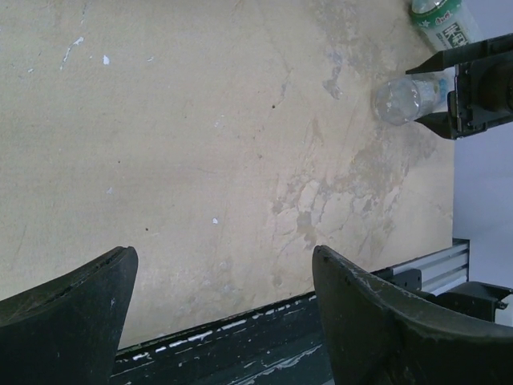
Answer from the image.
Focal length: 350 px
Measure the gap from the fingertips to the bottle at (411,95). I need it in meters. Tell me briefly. Approximately 0.441 m.
